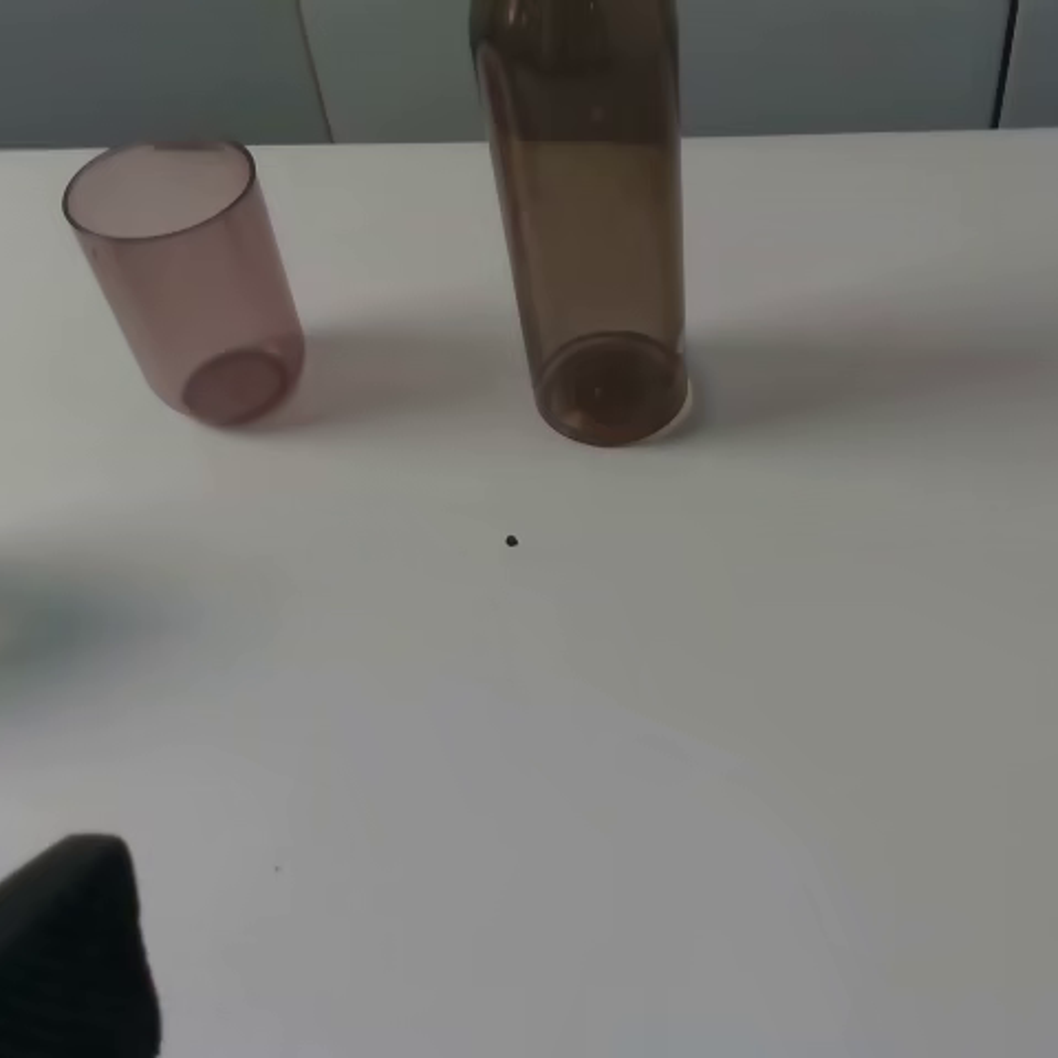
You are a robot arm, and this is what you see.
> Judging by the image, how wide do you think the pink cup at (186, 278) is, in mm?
Around 61 mm, I'd say.
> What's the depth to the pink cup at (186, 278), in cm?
It's 45.6 cm away.
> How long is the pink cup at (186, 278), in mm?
I'd guess 104 mm.
